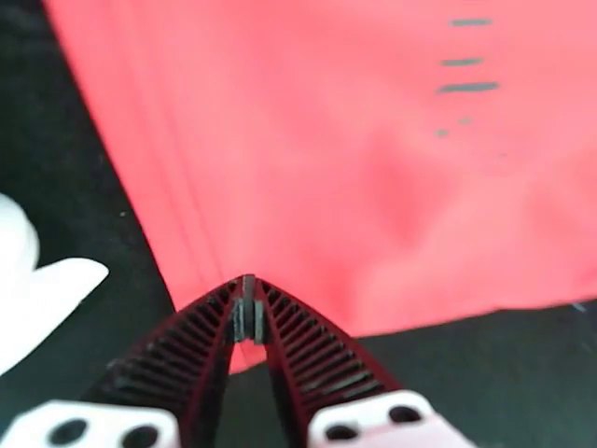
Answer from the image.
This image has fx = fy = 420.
What's the range from the camera to the red shirt at 326,168? Report lengths in inches.
5.9 inches
Pixel 75,53 vs pixel 292,134: is the first one farther from the camera? Answer yes or no.
no
From the camera's viewpoint, is pixel 68,131 closer in than pixel 384,182? Answer yes or no.
yes
Say whether pixel 373,59 is located less than 3 inches from the camera that shot this. Answer yes or no.
no
In three-dimensional space, how far apart are the red shirt at 326,168 and pixel 68,131? Report lengths in inches.
3.3 inches
